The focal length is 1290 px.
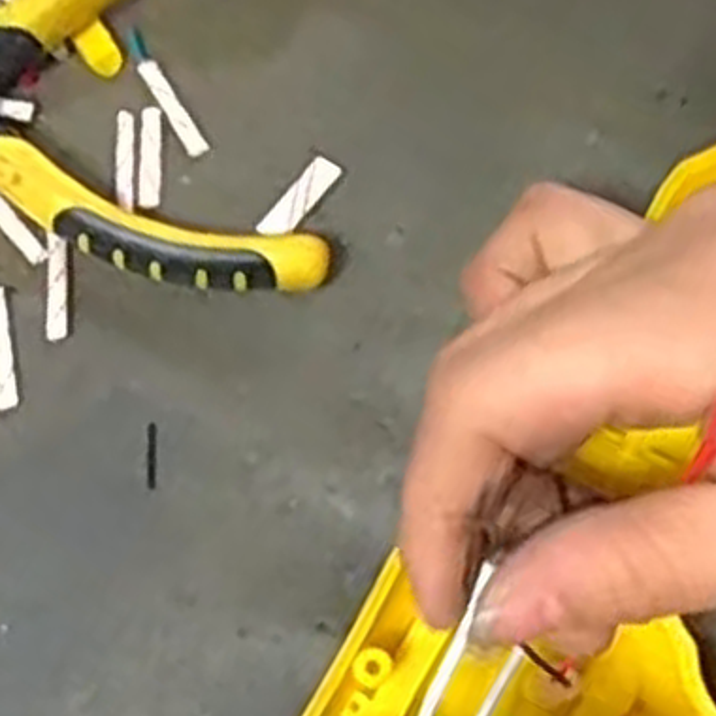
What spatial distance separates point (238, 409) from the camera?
28.1cm

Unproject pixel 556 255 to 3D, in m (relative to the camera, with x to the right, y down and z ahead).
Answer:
(0.036, -0.019, 0.248)

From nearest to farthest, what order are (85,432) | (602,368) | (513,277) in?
1. (602,368)
2. (513,277)
3. (85,432)

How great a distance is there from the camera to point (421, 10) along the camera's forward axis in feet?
1.07

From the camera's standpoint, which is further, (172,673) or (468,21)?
(468,21)

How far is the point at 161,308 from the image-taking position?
0.954ft

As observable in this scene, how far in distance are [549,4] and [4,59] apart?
132mm

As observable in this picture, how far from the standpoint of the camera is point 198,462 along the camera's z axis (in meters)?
0.28

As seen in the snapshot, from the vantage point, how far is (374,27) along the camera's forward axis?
12.66 inches

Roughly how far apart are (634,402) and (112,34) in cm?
17.9

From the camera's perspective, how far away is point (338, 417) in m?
0.28

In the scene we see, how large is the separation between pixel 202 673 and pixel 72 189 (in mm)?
109

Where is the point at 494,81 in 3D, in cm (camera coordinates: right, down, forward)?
(3.2, -6.5, 31.8)

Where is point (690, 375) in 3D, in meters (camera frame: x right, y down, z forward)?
(0.046, 0.003, 0.190)

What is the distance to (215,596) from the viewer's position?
0.27 metres

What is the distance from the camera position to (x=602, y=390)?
7.57 inches

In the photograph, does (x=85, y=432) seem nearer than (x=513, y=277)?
No

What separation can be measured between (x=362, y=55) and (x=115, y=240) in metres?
0.08

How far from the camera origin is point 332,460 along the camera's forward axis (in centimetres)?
27.8

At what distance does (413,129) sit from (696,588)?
0.14m

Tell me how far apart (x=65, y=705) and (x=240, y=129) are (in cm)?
13.9

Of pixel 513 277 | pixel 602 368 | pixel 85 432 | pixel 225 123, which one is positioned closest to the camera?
pixel 602 368
